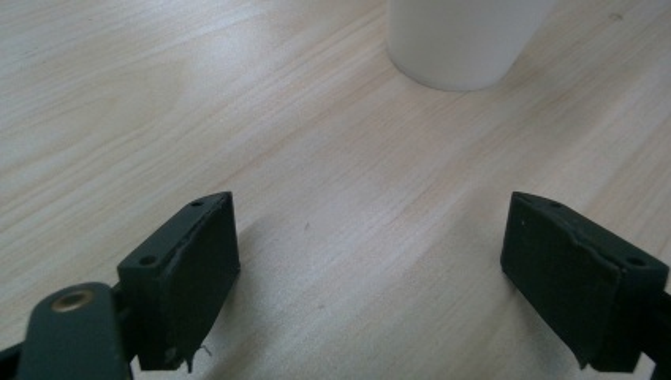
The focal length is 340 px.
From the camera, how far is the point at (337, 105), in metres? Approximately 0.134 m.
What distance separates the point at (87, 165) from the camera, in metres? The camera is 0.122 m from the point at (87, 165).
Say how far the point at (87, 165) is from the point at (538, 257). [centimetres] My estimate is 14.4 cm.
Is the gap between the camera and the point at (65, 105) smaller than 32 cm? yes
